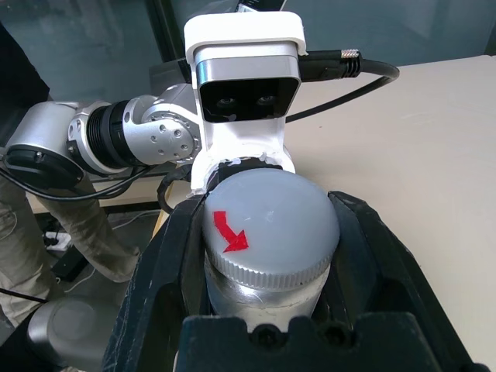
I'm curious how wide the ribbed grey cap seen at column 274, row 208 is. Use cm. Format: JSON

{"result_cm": 4.8}

